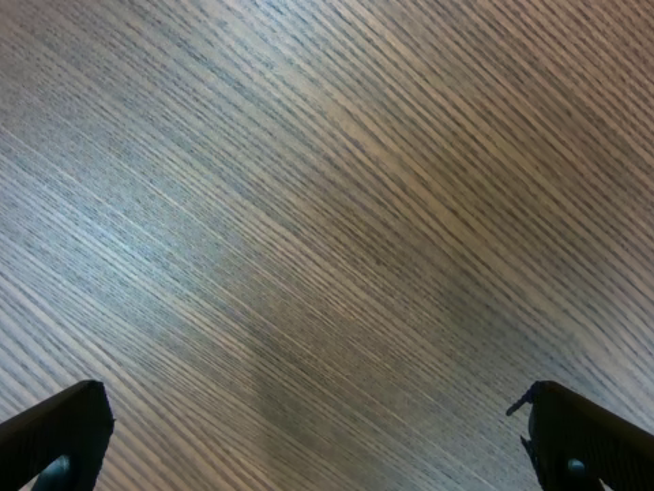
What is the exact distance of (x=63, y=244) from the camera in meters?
0.166

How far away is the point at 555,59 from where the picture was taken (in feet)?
0.424

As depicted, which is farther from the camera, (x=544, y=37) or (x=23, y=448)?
(x=544, y=37)

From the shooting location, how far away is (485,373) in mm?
158

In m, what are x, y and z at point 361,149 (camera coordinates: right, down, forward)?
(0.011, -0.031, 0.143)

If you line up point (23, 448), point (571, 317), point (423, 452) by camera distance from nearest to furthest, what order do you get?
point (23, 448)
point (571, 317)
point (423, 452)

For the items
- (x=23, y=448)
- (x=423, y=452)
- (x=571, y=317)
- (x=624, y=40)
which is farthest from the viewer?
(x=423, y=452)

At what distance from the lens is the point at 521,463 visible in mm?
166

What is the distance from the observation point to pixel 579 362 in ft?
0.501

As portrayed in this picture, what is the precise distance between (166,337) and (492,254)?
12.4cm

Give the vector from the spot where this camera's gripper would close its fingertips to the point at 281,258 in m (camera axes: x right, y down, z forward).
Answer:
(-0.014, -0.029, 0.061)

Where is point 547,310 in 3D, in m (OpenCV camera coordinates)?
(0.074, 0.022, 0.149)

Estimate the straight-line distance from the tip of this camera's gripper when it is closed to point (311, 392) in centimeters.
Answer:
7.7

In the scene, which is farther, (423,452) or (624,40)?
(423,452)

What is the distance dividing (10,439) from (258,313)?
0.327ft

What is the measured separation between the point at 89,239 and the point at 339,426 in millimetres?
119

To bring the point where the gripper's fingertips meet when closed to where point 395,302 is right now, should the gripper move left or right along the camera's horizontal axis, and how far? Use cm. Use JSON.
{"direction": "right", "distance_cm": 2.6}

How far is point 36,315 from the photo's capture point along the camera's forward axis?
176 millimetres

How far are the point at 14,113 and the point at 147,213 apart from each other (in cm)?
5.9

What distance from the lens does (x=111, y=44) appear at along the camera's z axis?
144mm

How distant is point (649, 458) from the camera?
6.3cm

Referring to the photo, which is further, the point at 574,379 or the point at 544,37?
the point at 574,379

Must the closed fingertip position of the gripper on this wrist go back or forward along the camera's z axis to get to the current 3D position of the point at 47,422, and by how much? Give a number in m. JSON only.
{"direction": "back", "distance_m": 0.021}

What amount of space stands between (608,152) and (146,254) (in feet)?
0.518

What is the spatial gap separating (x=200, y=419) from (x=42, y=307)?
0.078 metres

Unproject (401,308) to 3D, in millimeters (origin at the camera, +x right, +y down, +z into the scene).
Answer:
(26, 22, 156)

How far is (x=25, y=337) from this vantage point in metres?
0.180
